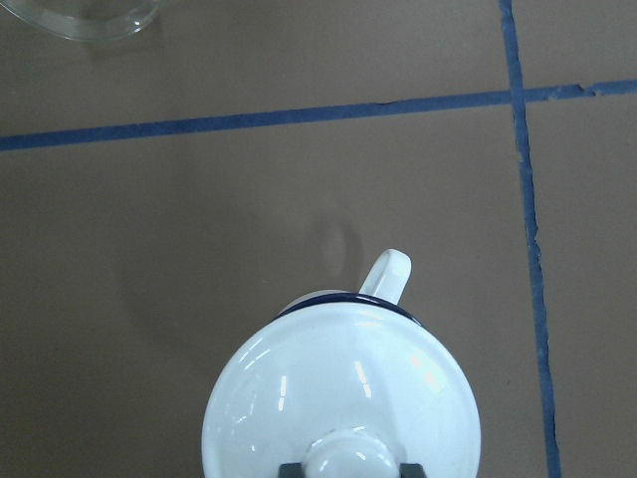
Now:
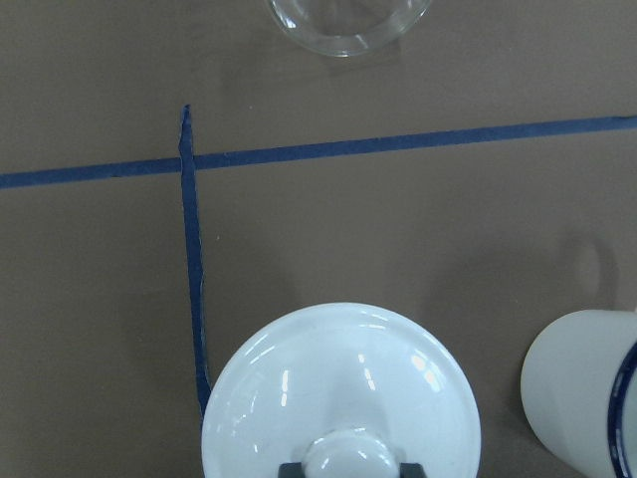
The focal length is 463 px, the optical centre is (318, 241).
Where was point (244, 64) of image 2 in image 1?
[8, 48]
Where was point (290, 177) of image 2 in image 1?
[51, 161]
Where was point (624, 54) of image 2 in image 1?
[388, 40]
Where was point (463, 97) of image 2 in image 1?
[222, 83]
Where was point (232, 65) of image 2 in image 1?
out of view
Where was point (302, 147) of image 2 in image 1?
[63, 132]
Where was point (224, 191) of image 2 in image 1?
out of view
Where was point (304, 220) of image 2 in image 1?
[64, 202]
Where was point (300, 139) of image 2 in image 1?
[61, 124]
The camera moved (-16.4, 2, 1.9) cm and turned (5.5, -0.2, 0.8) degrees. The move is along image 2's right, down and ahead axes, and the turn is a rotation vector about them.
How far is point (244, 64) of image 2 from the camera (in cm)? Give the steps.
Match in image 1: (8, 48)
Lens distortion: small
Without the rotation = (8, 48) rotated by (-5.5, 0.2, -0.8) degrees = (18, 103)
Shift in x = 18 − 244 = -226 px
Pixels from centre = 18 − 318 = -300 px
Depth = (focal length × move right − pixels from centre × move ahead) ÷ shift = (463 × (-16.4) − (-300) × 1.9) ÷ (-226) = (-7593.2 − (-570)) ÷ (-226) = -7023.2 ÷ (-226) = 31.1 cm
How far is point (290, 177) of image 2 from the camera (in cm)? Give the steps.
Match in image 1: (51, 161)
Lens distortion: small
Without the rotation = (51, 161) rotated by (-5.5, 0.2, -0.8) degrees = (55, 210)
Shift in x = 55 − 290 = -235 px
Pixels from centre = 55 − 318 = -263 px
Depth = (focal length × move right − pixels from centre × move ahead) ÷ shift = (463 × (-16.4) − (-263) × 1.9) ÷ (-235) = (-7593.2 − (-499.7)) ÷ (-235) = -7093.5 ÷ (-235) = 30.2 cm
